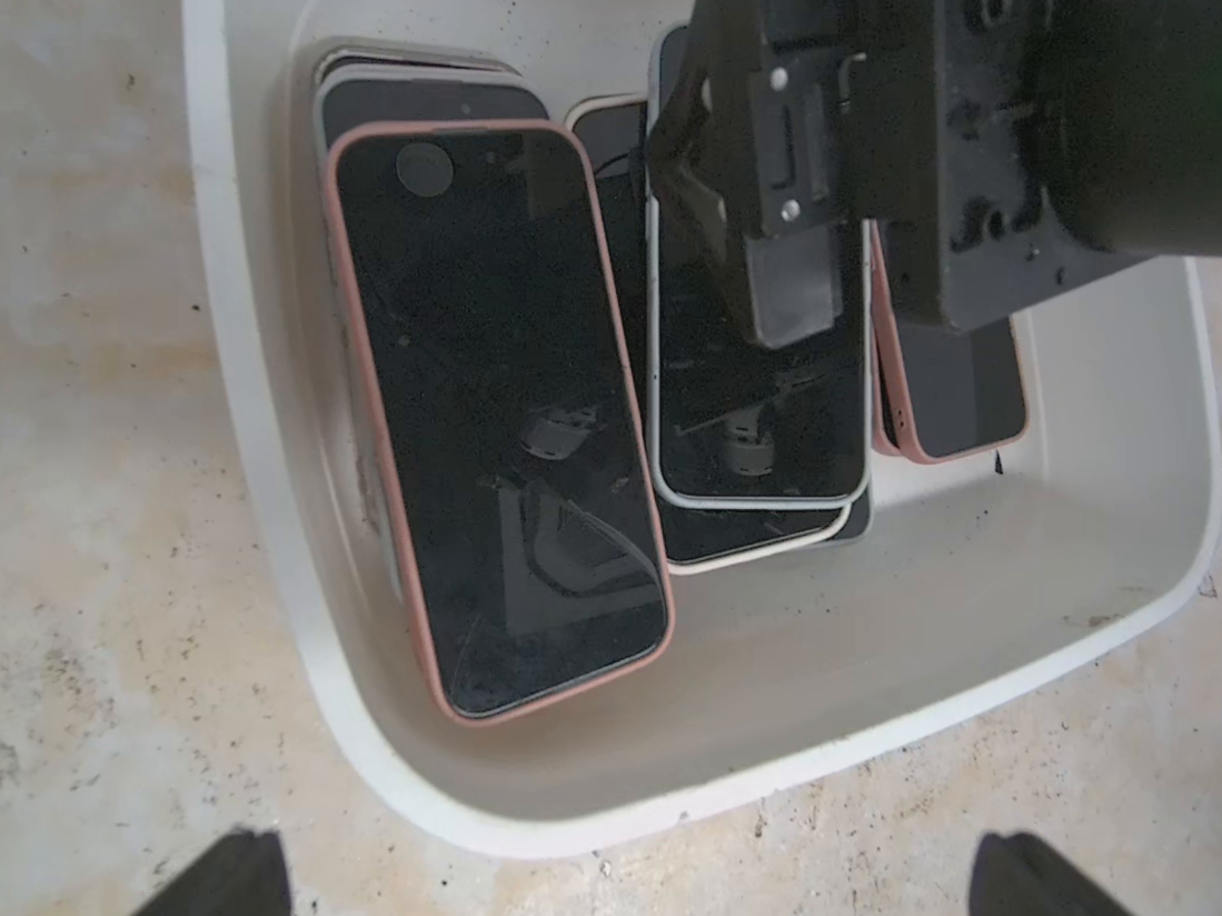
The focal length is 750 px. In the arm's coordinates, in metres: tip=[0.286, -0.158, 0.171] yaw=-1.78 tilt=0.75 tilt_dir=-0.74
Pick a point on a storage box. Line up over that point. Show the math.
Storage box: pixel (250, 325)
Going straight down, the gripper lands at: (423, 703)
Gap right in the picture ≈ -0.046 m
Gap up in the picture ≈ 0.079 m
Picture right, in the arm's axes = (cos(yaw), sin(yaw)) = (cos(-1.78), sin(-1.78)) = (-0.208, -0.978)
Picture up, in the arm's axes = (-sin(yaw), cos(yaw)) = (0.978, -0.208)
Move = gap right · picture right + gap up · picture up = -0.046 · (-0.208, -0.978) + 0.079 · (0.978, -0.208) = (0.087, 0.029) m
Goal = tip + move = (0.286, -0.158) + (0.087, 0.029) = (0.373, -0.129) m
Distance to move = √(0.087² + 0.029²) = 0.092 m
Lined up before moving (within 0.02 m)? 0.092 ≥ 0.02, so no
